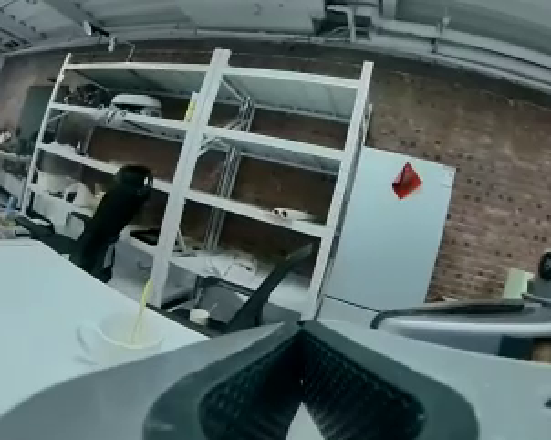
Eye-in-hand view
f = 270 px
**Question:** how far away is the tall white open shelving rack at x=228, y=152 from the spot at pixel x=270, y=35
In centimetres, please. Answer in JSON.
**Answer:** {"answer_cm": 112}

**Question:** Is there a red brick wall in view? Answer in JSON.
**Answer:** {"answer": true}

